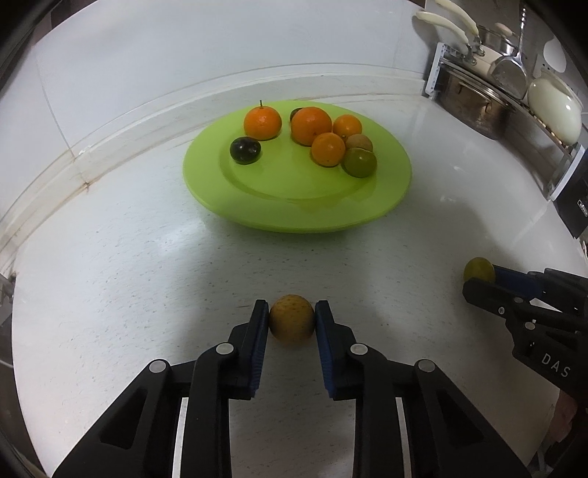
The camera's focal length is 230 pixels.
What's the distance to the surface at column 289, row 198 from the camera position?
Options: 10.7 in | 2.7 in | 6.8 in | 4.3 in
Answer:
6.8 in
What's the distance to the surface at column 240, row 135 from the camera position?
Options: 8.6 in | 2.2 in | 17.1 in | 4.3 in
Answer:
8.6 in
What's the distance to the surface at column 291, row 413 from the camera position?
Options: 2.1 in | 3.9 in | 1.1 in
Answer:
3.9 in
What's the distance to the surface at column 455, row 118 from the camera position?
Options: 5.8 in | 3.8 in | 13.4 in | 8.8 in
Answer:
13.4 in
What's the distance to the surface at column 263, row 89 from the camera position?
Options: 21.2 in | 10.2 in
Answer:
10.2 in
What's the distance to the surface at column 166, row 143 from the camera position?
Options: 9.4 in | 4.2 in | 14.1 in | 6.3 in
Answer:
9.4 in
